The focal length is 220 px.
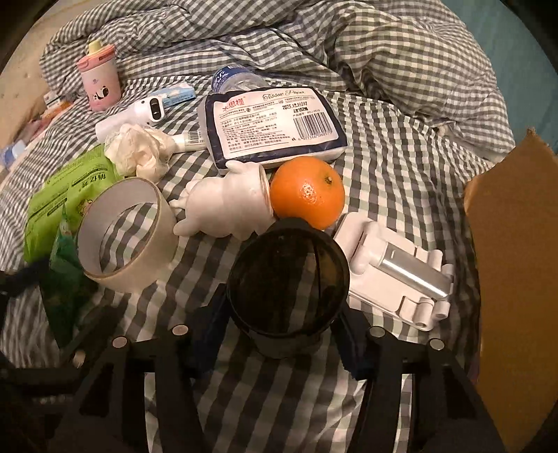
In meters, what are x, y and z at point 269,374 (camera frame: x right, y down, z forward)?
(-0.006, 0.083, 0.107)

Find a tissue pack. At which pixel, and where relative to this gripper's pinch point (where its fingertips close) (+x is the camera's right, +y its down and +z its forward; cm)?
(272, 122), offset (-0.7, -13.3, 4.0)

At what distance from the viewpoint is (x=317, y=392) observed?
101mm

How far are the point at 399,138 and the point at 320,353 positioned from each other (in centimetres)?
28.5

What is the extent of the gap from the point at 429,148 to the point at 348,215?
0.19m

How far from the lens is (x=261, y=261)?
0.370 ft

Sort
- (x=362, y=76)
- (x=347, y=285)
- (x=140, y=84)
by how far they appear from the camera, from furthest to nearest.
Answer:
(x=140, y=84)
(x=362, y=76)
(x=347, y=285)

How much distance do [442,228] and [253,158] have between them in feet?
0.62

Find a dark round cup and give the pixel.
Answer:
(288, 279)

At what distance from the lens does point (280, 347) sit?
9.5cm

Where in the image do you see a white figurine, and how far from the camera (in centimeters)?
[227,206], 13.3 centimeters

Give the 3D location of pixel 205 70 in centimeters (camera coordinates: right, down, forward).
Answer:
(-14.5, -31.9, 31.3)

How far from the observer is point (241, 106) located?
6.49 inches

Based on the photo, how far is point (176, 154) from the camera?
0.19 m

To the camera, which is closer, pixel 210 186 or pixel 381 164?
pixel 210 186

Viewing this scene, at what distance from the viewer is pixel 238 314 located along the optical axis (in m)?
0.10

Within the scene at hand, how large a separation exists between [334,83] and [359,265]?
13.09 inches

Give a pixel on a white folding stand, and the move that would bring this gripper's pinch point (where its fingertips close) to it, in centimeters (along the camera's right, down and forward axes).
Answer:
(394, 272), offset (8.0, -0.9, 0.5)

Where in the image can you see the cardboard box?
(516, 261)

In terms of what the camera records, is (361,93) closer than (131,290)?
No

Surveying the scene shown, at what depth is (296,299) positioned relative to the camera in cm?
12.9

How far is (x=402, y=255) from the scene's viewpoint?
0.14 metres
